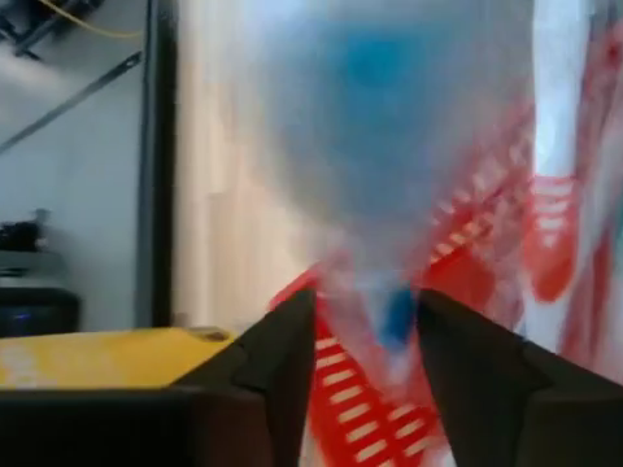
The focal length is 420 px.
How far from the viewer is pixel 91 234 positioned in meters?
2.01

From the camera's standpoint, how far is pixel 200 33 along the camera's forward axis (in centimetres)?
30.9

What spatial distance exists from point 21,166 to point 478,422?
3.16 meters

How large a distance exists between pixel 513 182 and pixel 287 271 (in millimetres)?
121

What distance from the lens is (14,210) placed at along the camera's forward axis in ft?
8.51

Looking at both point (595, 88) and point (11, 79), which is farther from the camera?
point (11, 79)

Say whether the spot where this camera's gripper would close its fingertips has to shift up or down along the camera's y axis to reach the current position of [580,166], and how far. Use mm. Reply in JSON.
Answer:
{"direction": "up", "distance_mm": 44}

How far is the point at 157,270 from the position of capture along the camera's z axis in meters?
0.29

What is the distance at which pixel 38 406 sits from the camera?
3.6 cm

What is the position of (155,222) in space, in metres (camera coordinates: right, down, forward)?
(-0.109, -0.008, 0.300)

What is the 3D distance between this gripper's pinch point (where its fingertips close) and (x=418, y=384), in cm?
4.6

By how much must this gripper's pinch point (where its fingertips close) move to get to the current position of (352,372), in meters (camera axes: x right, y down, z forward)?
(-0.001, 0.026, 0.030)

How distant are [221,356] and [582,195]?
13.6cm

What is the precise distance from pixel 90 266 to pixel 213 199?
1953mm

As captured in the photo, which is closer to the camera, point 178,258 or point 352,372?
point 352,372

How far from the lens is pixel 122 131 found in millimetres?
1968

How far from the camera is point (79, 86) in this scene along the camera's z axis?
7.538 feet

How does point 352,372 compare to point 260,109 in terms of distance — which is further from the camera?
point 260,109

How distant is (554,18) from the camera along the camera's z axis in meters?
0.15

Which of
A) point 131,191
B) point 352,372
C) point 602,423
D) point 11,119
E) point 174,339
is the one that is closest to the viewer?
point 602,423

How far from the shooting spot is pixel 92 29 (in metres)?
2.30

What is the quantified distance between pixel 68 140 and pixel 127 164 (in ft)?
2.16

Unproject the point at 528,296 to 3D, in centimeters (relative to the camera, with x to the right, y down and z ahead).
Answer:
(7.8, 2.3, 14.7)

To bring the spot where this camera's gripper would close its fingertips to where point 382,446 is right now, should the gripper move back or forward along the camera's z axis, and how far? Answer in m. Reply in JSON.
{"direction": "forward", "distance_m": 0.023}

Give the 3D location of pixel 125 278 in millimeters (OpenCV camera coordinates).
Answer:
(-774, 188, 1781)

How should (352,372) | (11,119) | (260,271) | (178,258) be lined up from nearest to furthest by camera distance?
(352,372) → (260,271) → (178,258) → (11,119)

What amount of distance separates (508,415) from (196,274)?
0.24 metres
